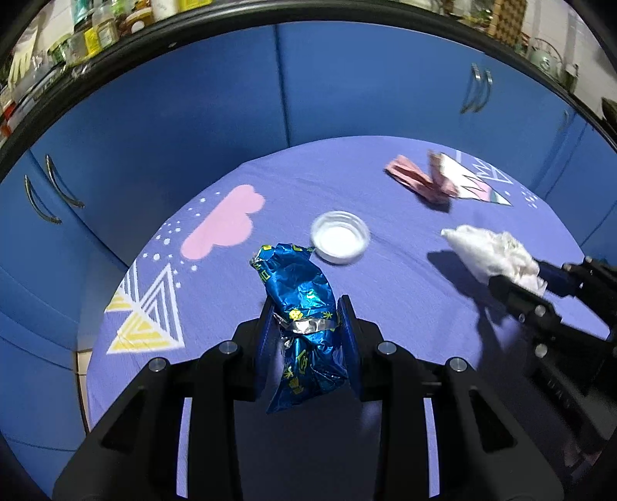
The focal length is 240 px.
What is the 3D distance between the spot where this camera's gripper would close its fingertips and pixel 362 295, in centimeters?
4.3

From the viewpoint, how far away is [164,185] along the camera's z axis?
0.956 ft

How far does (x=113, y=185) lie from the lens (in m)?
0.249

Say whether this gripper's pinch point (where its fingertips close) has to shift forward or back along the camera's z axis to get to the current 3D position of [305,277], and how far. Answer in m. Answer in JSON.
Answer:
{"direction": "back", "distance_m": 0.023}

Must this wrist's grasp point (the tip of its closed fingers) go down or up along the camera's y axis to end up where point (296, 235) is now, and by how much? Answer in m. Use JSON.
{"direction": "up", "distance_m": 0.044}

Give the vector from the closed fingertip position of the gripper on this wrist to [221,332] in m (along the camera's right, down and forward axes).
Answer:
(-0.055, 0.020, 0.010)

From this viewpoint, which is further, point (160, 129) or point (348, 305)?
point (160, 129)

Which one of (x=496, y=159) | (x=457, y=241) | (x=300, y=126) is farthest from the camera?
(x=496, y=159)

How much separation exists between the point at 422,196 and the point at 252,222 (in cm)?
15.7

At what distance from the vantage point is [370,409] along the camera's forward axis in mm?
112

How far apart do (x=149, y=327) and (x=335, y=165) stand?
0.220 metres

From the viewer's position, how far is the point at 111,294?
0.421 m

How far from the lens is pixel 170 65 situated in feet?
0.550

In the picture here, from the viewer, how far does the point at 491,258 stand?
11.8 cm

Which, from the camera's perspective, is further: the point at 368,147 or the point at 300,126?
the point at 300,126

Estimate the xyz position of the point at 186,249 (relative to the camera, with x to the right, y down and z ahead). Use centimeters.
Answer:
(-9.9, 0.1, 17.6)

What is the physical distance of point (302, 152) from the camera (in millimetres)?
242

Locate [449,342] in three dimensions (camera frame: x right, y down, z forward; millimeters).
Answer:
(95, 64, 130)

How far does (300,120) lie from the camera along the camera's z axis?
0.292 m

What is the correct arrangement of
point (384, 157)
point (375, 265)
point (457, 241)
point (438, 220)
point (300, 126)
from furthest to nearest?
point (300, 126) → point (384, 157) → point (438, 220) → point (375, 265) → point (457, 241)

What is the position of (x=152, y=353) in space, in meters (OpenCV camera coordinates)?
(-0.108, 0.074, 0.128)

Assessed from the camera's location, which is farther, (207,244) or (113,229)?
(113,229)

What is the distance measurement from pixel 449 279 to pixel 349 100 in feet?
0.866

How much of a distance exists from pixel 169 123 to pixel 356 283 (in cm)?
27.5

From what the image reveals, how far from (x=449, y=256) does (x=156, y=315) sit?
0.230m

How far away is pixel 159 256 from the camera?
0.172 metres

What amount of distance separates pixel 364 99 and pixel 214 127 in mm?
207
